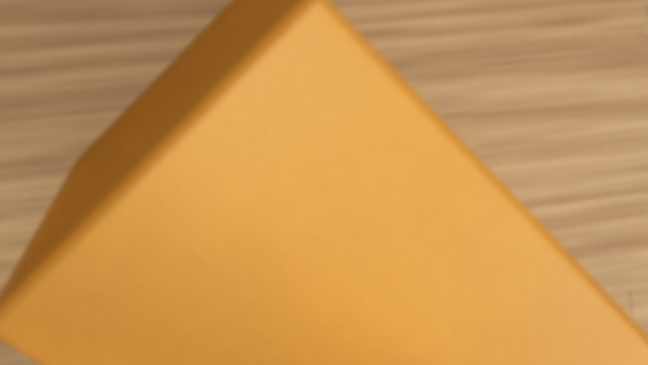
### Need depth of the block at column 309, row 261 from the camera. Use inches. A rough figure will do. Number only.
3

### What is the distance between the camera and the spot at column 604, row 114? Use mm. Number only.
122

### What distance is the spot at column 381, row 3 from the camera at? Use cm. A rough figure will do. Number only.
11

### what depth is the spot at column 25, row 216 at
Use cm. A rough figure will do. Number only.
11

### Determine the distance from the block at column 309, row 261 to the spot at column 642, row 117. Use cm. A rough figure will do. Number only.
8

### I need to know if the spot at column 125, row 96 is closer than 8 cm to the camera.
No.

